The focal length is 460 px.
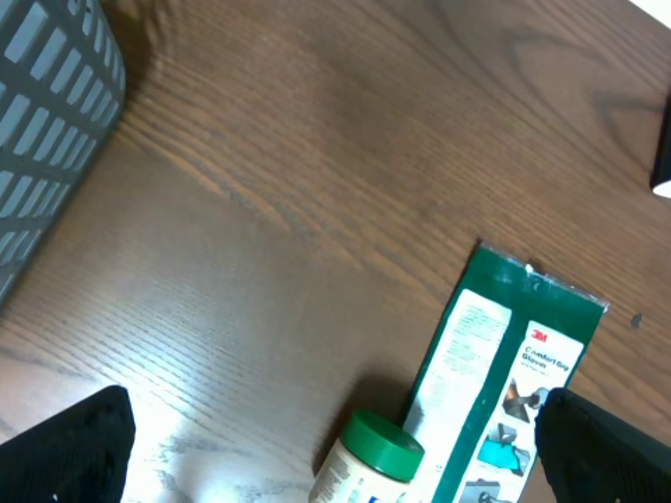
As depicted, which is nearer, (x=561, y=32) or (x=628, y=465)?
(x=628, y=465)

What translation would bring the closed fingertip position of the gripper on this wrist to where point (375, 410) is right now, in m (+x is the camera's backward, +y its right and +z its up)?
(-0.306, 0.037, -0.106)

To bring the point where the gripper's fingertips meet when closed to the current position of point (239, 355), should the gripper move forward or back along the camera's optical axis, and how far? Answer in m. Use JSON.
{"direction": "forward", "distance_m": 0.287}

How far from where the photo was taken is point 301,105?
389mm

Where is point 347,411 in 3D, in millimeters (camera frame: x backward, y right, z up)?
(-397, 10, -140)

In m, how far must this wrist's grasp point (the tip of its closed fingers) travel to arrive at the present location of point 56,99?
0.234

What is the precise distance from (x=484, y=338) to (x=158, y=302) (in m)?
0.283

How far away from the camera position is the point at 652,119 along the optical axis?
44.2 cm

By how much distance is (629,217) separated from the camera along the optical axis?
438 millimetres

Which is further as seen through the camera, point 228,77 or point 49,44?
point 228,77

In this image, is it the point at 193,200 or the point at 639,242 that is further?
the point at 639,242

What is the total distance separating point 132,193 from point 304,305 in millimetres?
169

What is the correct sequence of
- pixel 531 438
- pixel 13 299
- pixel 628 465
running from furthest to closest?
pixel 531 438 → pixel 13 299 → pixel 628 465

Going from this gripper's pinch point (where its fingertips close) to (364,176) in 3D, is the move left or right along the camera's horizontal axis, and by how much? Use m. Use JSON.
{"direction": "right", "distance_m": 0.027}

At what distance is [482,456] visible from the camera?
15.89 inches

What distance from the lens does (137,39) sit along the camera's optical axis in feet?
1.206

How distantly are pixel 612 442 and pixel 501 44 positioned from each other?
1.395 feet

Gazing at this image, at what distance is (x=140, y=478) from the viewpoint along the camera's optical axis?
0.371m

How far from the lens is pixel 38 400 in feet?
1.176

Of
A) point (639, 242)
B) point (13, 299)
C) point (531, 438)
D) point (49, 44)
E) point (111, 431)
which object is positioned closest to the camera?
point (111, 431)

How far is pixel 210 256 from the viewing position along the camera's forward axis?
1.240 feet

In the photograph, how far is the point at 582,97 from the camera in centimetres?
43.0

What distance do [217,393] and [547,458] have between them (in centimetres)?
33.1

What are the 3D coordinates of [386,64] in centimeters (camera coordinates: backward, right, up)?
(-40.0, 4.5, 16.5)

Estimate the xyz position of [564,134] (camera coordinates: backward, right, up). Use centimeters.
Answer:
(-42.7, 21.5, 11.0)

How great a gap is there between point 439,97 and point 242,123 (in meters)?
0.176

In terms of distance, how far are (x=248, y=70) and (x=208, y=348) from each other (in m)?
0.236
